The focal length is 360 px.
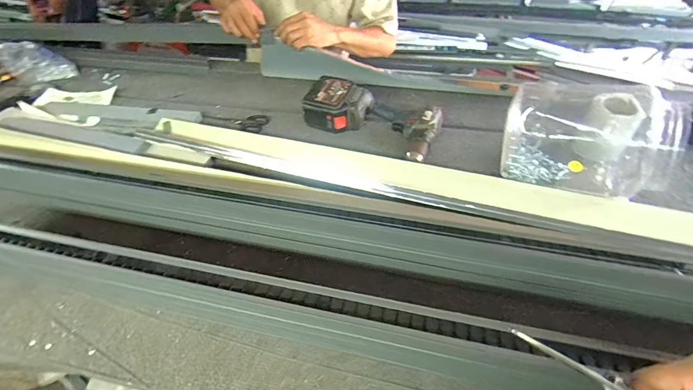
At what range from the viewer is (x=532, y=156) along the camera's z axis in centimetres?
70.3

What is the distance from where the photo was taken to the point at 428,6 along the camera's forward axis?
238.3 centimetres

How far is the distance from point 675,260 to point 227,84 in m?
1.02

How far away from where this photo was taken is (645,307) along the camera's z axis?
17.91 inches

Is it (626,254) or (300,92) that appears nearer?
(626,254)

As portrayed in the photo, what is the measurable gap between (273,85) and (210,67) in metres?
0.24

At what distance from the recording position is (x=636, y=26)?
215.4 cm

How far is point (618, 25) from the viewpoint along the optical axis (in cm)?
221.6

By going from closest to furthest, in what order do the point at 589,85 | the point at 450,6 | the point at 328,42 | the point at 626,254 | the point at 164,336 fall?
the point at 626,254, the point at 164,336, the point at 328,42, the point at 589,85, the point at 450,6

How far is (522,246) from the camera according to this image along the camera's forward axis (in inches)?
17.81

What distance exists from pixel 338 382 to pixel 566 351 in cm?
25.5

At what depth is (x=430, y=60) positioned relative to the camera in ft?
5.79

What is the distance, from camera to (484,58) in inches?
72.74

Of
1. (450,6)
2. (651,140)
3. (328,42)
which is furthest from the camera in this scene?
(450,6)

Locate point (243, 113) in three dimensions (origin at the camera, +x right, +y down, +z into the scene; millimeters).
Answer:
(-265, -209, 902)

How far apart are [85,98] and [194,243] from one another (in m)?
0.68

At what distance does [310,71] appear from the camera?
0.99 m

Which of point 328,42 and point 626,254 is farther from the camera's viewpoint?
point 328,42

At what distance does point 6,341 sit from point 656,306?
34.02 inches

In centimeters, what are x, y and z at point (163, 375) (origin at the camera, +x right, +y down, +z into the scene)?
(-23.3, 22.9, 45.4)

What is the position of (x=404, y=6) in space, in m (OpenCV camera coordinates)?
(0.378, -1.247, 2.326)

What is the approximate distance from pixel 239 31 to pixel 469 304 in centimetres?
87.4

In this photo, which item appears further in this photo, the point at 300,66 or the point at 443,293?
the point at 300,66
